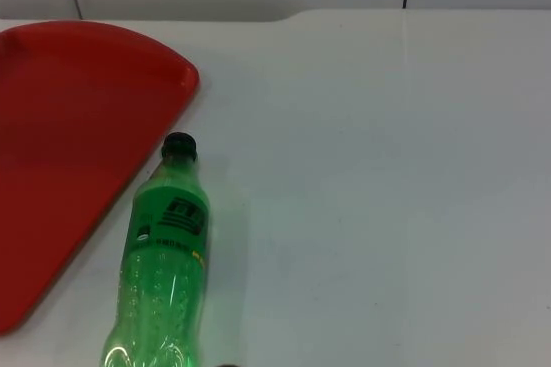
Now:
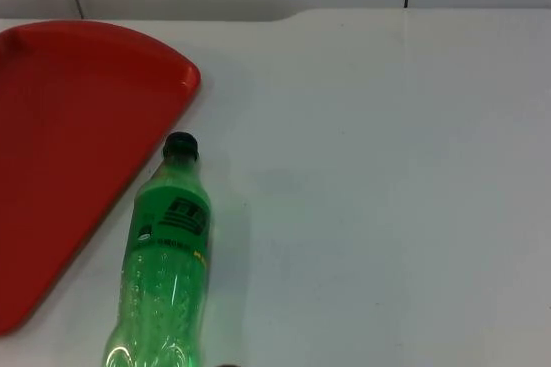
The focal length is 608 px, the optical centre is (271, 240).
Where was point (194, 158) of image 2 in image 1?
[192, 158]
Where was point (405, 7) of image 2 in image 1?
[404, 7]
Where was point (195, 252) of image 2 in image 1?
[193, 252]
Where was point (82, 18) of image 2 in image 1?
[80, 18]
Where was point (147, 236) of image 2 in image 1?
[145, 236]
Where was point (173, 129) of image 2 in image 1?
[171, 129]
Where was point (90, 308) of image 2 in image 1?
[88, 308]
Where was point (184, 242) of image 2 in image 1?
[182, 242]
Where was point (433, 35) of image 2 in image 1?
[432, 35]
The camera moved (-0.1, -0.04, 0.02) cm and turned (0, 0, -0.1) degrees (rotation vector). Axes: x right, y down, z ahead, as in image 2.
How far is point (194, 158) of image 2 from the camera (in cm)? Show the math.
Match in image 1: (192, 158)
Lens distortion: small
With the camera's turn undone = (192, 158) rotated by (0, 0, 0.1) degrees = (192, 158)
Disparity in x = 192 - 194 = -2 px, too small to triangulate
Depth by eye ~ 54.4 cm
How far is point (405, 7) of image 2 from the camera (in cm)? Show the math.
Match in image 1: (404, 7)
Lens distortion: small
With the camera's turn undone = (404, 7) rotated by (0, 0, 0.1) degrees = (404, 7)
Disparity in x = 404 - 405 = -1 px, too small to triangulate
Depth by eye ~ 72.1 cm
